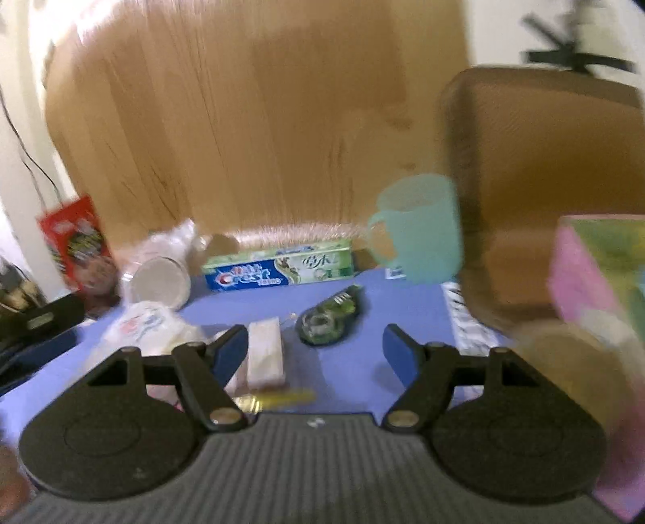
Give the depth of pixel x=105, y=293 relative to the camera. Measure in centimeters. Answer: 40.3
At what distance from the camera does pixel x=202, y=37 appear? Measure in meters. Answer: 0.309
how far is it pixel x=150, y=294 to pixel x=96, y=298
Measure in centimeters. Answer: 14.7
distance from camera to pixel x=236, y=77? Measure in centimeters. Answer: 33.7
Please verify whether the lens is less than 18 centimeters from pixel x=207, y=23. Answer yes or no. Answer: No
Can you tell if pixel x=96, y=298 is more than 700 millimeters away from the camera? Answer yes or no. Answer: No
